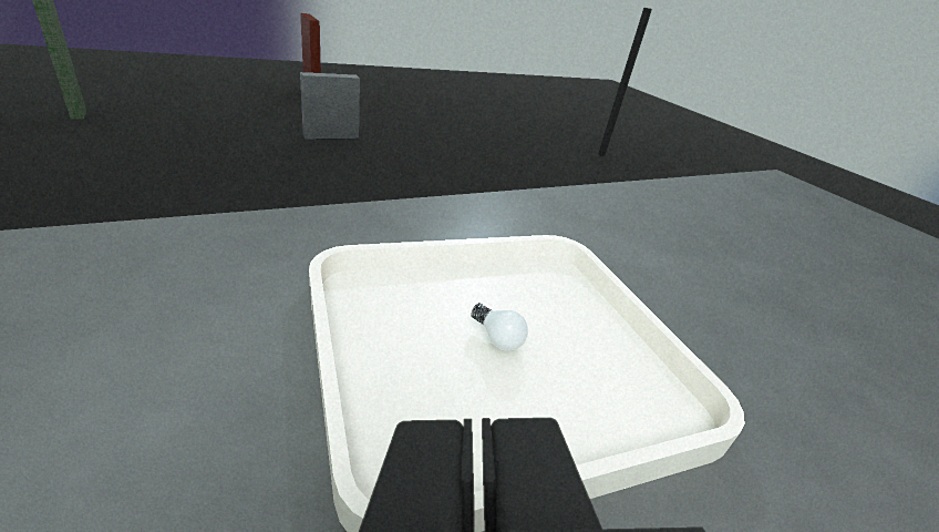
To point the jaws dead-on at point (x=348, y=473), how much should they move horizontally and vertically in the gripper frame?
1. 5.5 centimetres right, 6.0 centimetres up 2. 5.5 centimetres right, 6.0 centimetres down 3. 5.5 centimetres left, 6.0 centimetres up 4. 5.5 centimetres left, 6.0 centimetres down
4

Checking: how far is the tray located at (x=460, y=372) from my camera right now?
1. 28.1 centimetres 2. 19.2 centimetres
1

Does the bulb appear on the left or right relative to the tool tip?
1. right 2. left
1

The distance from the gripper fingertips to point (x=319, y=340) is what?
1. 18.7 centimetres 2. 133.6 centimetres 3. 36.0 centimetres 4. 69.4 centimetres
1

